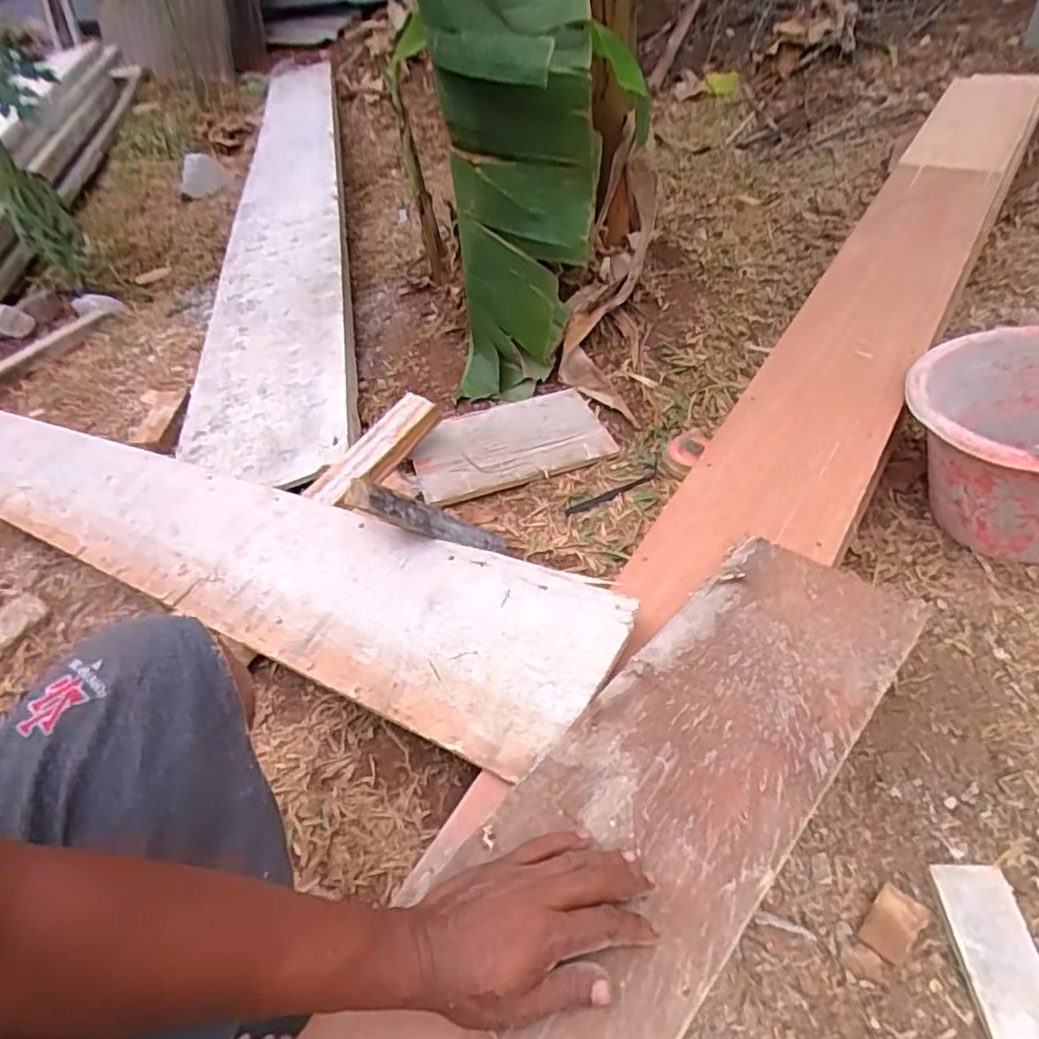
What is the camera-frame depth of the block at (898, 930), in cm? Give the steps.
Opposite edges: (912, 897), (879, 956)
Physical size parallel to the image plane ≈ 5.8 cm
Size in the image = √((912 - 879)² + (956 - 897)²) = 68 px
Focal length ≈ 630 px
Distance = focal length × physical size / size in the image = 630 × 5.8 / 68 = 53.7 cm
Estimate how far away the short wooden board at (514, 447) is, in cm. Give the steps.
Opposite edges: (414, 477), (602, 423)
Physical size parallel to the image plane ≈ 30.6 cm
Size in the image = √((602 - 414)² + (477 - 423)²) = 196 px
Distance = focal length × physical size / size in the image = 630 × 30.6 / 196 = 98.4 cm
